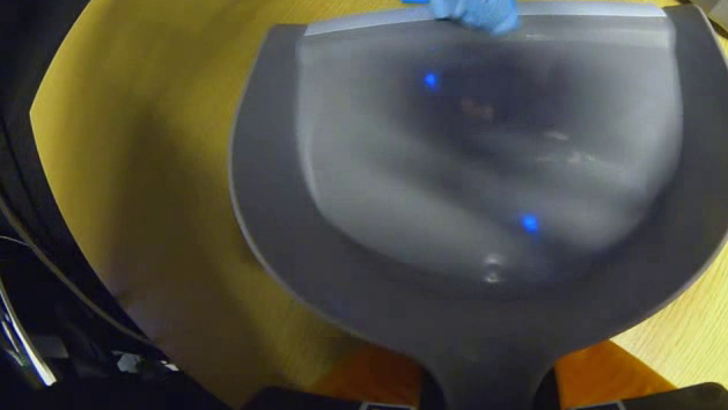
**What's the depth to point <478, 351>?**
10.3 cm.

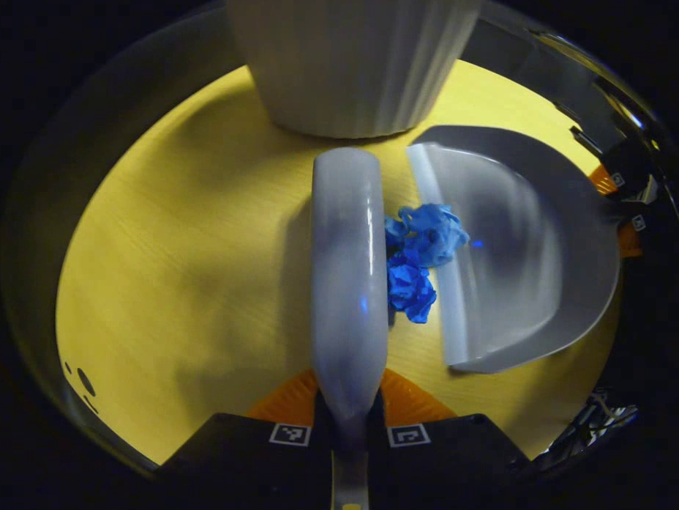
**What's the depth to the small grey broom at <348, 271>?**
10.9 cm.

